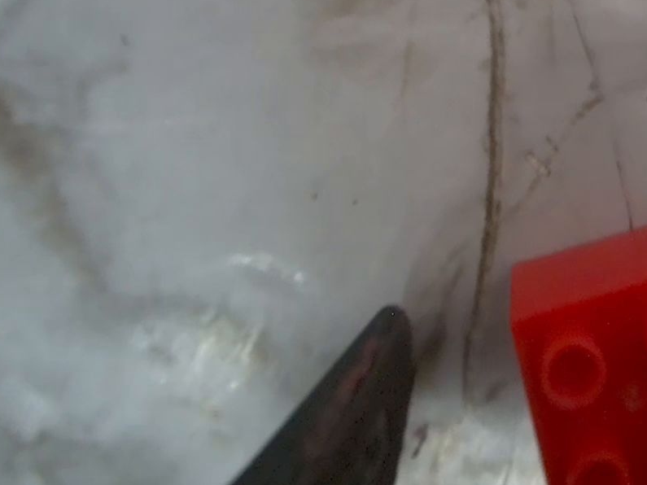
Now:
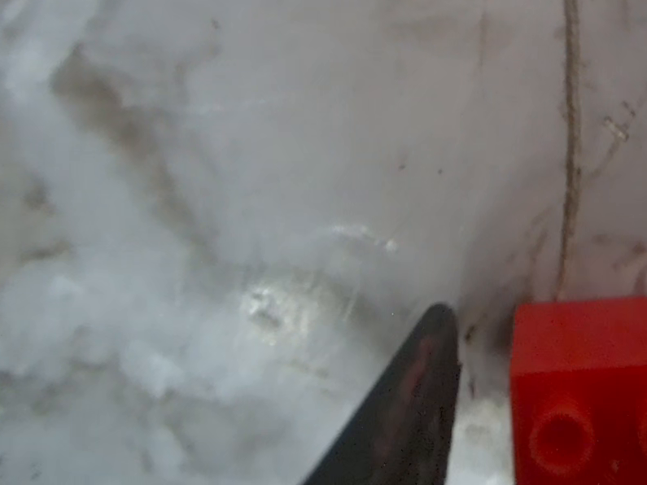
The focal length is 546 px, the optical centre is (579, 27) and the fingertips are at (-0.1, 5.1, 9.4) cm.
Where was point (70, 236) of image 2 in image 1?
out of view
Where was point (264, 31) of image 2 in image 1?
[176, 49]
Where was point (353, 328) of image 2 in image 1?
[253, 366]
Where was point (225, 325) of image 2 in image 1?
[112, 360]
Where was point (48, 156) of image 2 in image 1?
out of view
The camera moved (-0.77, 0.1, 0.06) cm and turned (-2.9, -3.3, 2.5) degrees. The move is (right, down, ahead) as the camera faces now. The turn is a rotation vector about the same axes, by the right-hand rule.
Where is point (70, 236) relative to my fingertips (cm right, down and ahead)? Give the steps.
In image 1: out of view, so can't triangulate
Depth by eye ≈ 9.8 cm
Right of the camera ≈ -9.2 cm
Down from the camera ≈ 3.5 cm
Offset = (right, down, depth) − fingertips = (-9.2, 3.5, 9.8) − (-0.1, 5.1, 9.4) = (-9.1, -1.6, 0.4) cm
Would the fingertips close on that exact spot? no
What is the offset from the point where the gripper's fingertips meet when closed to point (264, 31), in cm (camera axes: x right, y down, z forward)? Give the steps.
In image 1: (176, 49)
Lens distortion: small
Without the rotation = (176, 49) rotated by (2.9, 3.3, -2.5) degrees = (224, 37)
Shift in x = 224 − 264 = -40 px
Pixels from centre = 224 − 579 = -355 px
Depth = (focal length × move right − pixels from centre × move ahead) / shift = (546 × (-0.77) − (-355) × 0.06) / (-40) = (-420.42 − (-21.3)) / (-40) = -399.12 / (-40) = 10.0 cm
Right of the camera = (x − centre x) × depth / focal length = (264 − 579) × 10.0 / 546 = -5.8 cm
Down from the camera = (y − centre y) × depth / focal length = (31 − 27) × 10.0 / 546 = 0.1 cm
Offset = (right, down, depth) − fingertips = (-5.8, 0.1, 10.0) − (-0.1, 5.1, 9.4) = (-5.7, -5.0, 0.6) cm
Would the fingertips close on that exact spot? no
